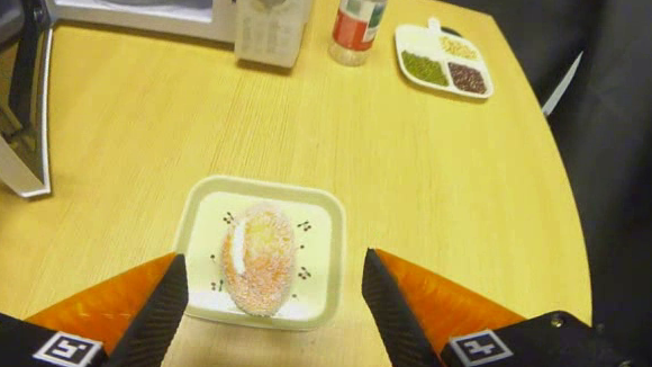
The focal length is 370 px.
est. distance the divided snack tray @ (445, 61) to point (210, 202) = 17 inches
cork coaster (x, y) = Cork coaster not found
